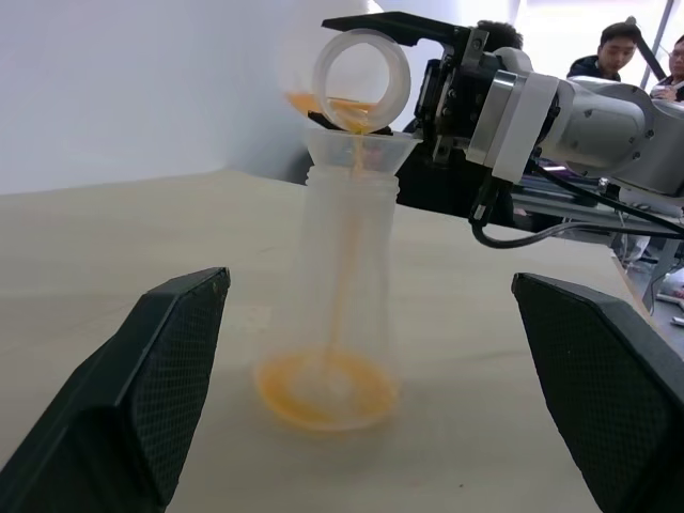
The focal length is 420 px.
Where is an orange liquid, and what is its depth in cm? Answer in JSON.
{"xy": [328, 390], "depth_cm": 25.3}
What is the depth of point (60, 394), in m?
0.058
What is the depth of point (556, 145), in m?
0.246
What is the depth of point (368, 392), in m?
0.259
